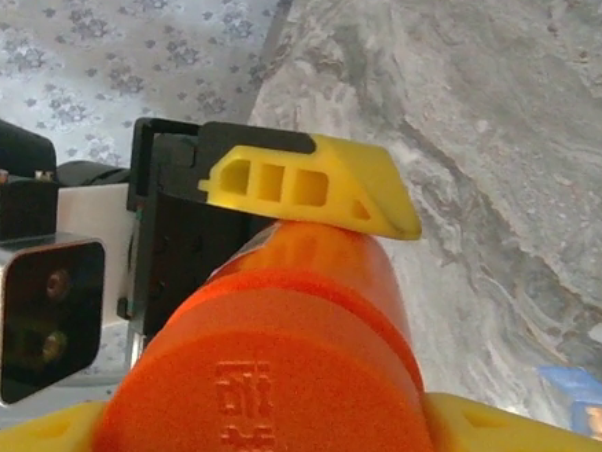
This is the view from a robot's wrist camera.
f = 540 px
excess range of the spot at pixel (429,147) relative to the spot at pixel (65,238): 328 millimeters
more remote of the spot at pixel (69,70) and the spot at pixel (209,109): The spot at pixel (209,109)
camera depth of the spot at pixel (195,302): 94 millimeters
